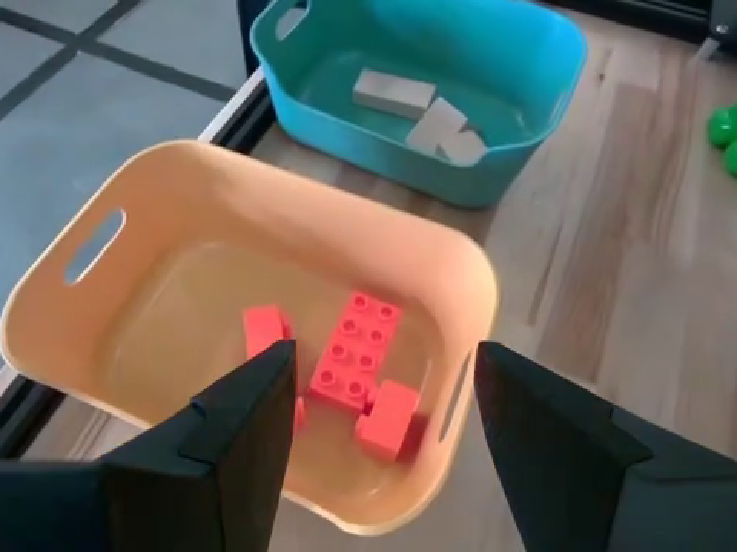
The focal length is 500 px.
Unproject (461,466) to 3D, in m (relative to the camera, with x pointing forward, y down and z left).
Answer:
(0.265, 0.102, -0.049)

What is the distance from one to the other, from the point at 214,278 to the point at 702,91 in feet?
1.435

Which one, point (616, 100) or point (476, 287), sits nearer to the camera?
point (476, 287)

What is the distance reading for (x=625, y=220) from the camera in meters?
0.361

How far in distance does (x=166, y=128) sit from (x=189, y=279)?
52.12 inches

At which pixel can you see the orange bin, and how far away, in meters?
[148, 292], 0.295 meters

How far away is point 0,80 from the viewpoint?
1.534 meters

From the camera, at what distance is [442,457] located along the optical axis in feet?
0.649

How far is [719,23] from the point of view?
1.493 ft

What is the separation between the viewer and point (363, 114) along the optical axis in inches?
15.49

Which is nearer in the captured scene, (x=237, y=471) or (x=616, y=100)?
(x=237, y=471)

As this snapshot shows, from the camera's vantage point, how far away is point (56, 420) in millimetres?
261

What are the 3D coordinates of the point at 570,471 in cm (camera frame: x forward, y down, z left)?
(7.1, 2.8, -2.9)

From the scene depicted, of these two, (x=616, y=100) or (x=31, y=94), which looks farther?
(x=31, y=94)

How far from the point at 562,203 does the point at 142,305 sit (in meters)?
0.294

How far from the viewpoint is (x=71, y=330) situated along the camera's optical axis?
0.812 ft

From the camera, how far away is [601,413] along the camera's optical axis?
74mm

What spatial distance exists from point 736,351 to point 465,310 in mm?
188
